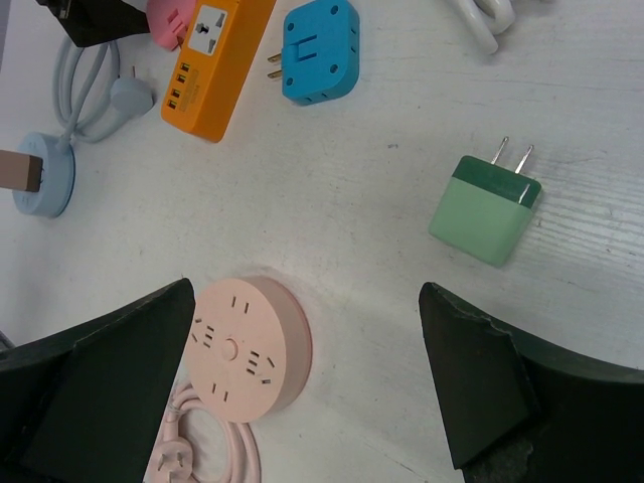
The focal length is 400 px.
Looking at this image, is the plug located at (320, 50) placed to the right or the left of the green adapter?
left
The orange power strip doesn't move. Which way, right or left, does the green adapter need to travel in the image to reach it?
left
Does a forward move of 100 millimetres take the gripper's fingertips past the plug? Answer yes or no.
no
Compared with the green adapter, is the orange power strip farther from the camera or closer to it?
farther
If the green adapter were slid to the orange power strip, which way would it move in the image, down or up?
up
